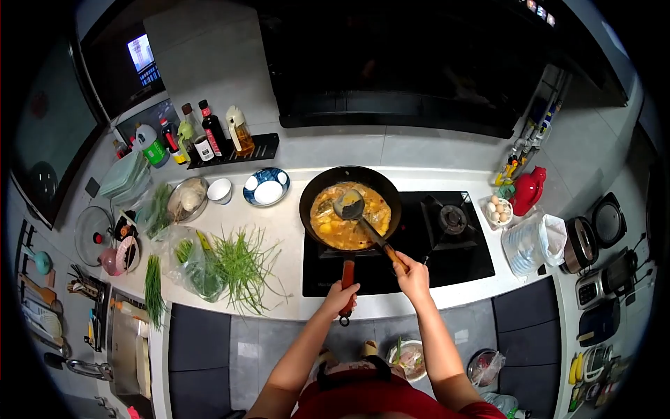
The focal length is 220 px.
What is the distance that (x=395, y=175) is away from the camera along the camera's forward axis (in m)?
0.914

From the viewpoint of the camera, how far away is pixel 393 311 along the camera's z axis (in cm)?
64.1

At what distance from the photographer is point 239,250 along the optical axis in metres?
0.760

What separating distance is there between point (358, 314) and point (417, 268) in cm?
32.0

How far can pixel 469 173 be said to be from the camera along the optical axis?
3.023ft

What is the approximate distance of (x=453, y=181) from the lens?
3.075 feet

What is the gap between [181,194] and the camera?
2.870 feet

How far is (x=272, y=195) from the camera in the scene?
2.962ft

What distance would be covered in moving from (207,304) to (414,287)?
2.331 feet

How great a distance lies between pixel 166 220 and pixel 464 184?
145.3 centimetres

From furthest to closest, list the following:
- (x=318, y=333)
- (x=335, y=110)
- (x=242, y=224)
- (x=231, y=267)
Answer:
(x=242, y=224) > (x=231, y=267) > (x=335, y=110) > (x=318, y=333)

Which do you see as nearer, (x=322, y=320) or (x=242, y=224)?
(x=322, y=320)

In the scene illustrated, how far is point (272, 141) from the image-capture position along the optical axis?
2.495 feet

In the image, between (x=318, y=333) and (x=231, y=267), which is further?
(x=231, y=267)

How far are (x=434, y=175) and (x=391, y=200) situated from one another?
1.197 ft

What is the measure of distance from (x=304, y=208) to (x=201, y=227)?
20.79 inches

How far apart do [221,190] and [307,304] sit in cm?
60.4

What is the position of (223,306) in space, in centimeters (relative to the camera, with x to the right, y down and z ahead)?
(-40.5, 34.4, 64.9)

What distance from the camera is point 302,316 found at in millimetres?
647

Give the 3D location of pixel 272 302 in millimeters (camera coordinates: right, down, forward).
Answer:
(-216, 313, 670)

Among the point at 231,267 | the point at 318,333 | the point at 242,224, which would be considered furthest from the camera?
the point at 242,224

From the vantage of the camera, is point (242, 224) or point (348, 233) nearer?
point (348, 233)

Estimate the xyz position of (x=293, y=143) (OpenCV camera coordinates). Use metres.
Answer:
(-0.165, -0.269, 0.822)
